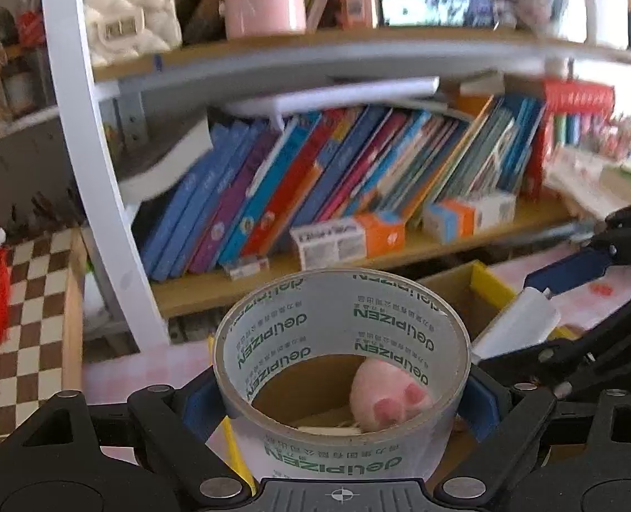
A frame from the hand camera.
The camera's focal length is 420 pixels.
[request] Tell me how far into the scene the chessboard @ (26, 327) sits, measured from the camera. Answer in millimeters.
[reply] 369
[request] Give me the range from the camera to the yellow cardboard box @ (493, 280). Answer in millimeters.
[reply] 324
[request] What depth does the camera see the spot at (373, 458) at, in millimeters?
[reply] 94
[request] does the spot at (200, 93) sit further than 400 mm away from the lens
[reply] yep
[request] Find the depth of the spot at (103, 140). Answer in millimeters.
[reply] 379
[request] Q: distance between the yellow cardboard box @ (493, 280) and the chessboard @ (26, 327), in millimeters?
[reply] 471
